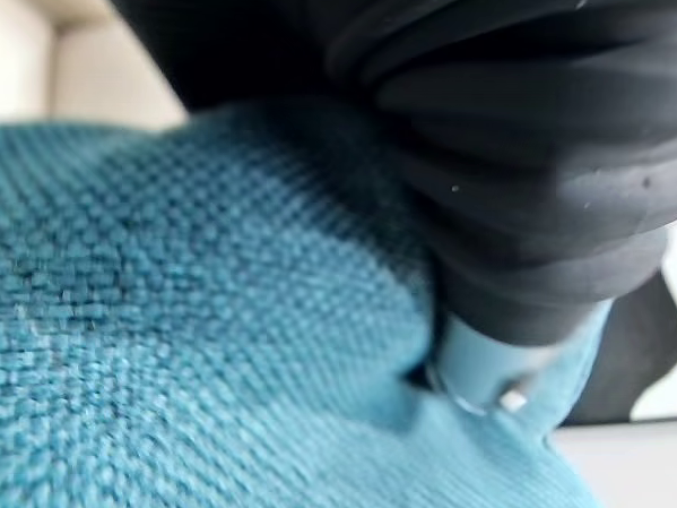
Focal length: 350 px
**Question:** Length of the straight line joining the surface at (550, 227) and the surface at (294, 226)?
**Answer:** 5.0 centimeters

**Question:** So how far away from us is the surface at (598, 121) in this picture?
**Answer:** 5.5 centimeters

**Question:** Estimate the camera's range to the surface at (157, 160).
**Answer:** 7.2 centimeters

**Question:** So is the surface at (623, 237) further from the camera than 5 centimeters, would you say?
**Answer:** yes

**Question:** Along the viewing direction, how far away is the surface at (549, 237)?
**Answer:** 6.6 centimeters

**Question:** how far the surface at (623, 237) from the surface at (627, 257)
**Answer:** 1.0 centimeters

